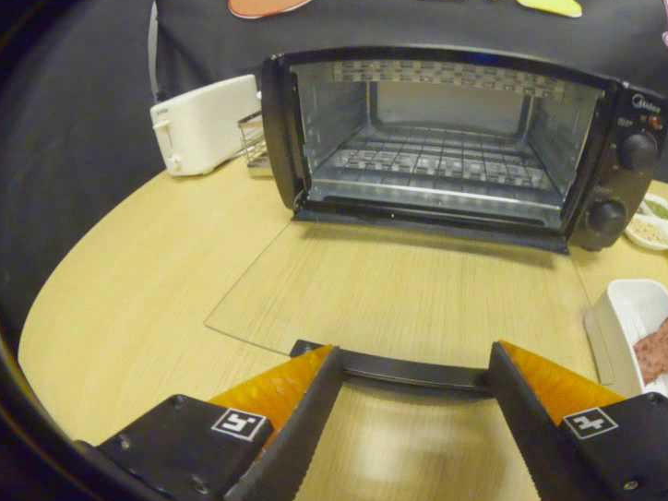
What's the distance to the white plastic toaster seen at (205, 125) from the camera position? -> About 42.9 cm
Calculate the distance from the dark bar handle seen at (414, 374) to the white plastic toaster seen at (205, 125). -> About 50.4 cm
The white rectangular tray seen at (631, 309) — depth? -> About 14.5 cm
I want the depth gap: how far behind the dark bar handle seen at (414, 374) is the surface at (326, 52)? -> About 5.2 cm
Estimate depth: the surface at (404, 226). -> About 26.4 cm
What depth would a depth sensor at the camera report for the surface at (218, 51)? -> About 54.5 cm
